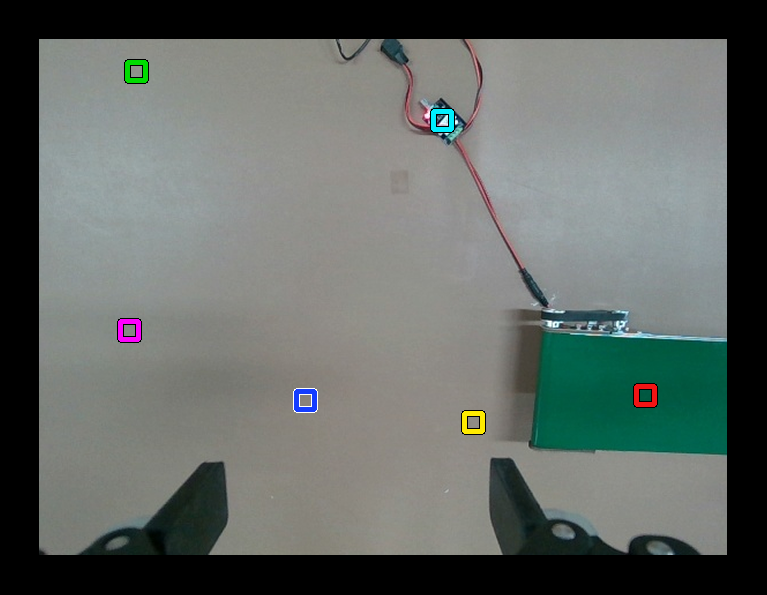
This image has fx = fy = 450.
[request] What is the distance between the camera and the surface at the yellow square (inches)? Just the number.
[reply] 24.7
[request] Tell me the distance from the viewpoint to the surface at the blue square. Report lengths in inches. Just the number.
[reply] 24.5
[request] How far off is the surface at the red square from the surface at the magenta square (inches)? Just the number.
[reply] 26.7
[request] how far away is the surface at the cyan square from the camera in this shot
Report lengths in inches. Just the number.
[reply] 22.5
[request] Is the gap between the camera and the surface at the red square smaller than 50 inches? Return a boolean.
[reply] true
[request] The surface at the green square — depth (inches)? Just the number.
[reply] 22.4
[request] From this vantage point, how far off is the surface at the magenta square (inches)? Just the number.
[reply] 23.9
